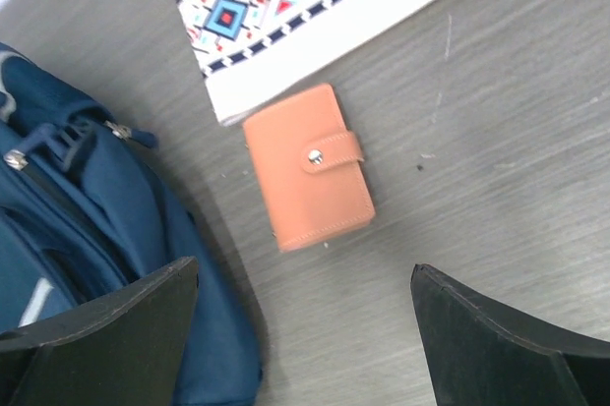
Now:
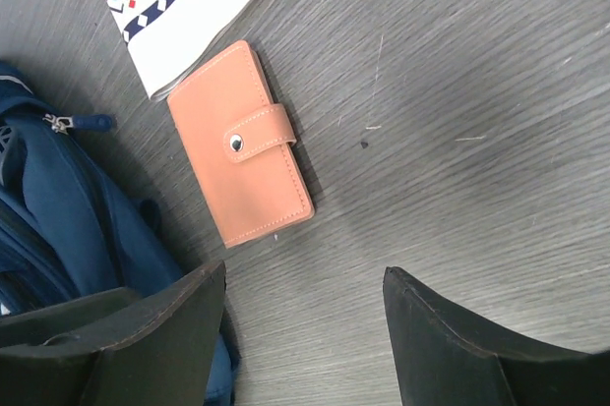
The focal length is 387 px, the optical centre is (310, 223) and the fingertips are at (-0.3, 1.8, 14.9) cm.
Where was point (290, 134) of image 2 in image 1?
[360, 155]
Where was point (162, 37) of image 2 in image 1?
[244, 77]
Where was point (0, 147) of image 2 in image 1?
[74, 137]
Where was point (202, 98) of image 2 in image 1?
[283, 122]
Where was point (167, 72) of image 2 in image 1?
[239, 105]
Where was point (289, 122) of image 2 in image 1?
[359, 146]
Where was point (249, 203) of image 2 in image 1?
[317, 208]
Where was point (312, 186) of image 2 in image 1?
[373, 198]
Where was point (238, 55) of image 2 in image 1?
[321, 93]
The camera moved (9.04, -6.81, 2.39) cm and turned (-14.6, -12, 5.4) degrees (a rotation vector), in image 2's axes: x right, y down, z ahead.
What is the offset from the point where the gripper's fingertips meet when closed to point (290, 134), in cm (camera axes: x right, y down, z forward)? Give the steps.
In image 1: (360, 155)
Lens distortion: small
Corrected for the turn = (360, 155) rotated by (14.6, 12, -5.4) degrees = (442, 30)
Parallax in x = 442 - 290 = 152 px
Pixels from centre = 442 - 310 = 132 px
Depth = (focal length · move right - pixels from centre · move ahead) / parallax = (387 · 9.04 - 132 · 2.39) / 152 = (3498.48 - 315.48) / 152 = 3183 / 152 = 20.9 cm
Right of the camera = (x - centre x) · depth / focal length = (290 - 310) · 20.9 / 387 = -1.1 cm
Down from the camera = (y - centre y) · depth / focal length = (134 - 223) · 20.9 / 387 = -4.8 cm
From the fingertips = (right, down, depth) - fingertips = (-1.1, -4.8, 20.9) - (-0.3, 1.8, 14.9) = (-0.8, -6.6, 6.0) cm
Is that point where the fingertips would close? no
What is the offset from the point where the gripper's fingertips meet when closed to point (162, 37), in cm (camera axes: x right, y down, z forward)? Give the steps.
In image 1: (244, 77)
Lens distortion: small
Corrected for the turn = (244, 77) rotated by (14.6, 12, -5.4) degrees = (302, -42)
Parallax in x = 302 - 162 = 140 px
Pixels from centre = 302 - 310 = -8 px
Depth = (focal length · move right - pixels from centre · move ahead) / parallax = (387 · 9.04 - (-8) · 2.39) / 140 = (3498.48 - (-19.12)) / 140 = 3517.6 / 140 = 25.1 cm
Right of the camera ≈ -9.7 cm
Down from the camera ≈ -12.2 cm
From the fingertips = (right, down, depth) - fingertips = (-9.7, -12.2, 25.1) - (-0.3, 1.8, 14.9) = (-9.4, -14.0, 10.2) cm
Is that point where the fingertips would close? no
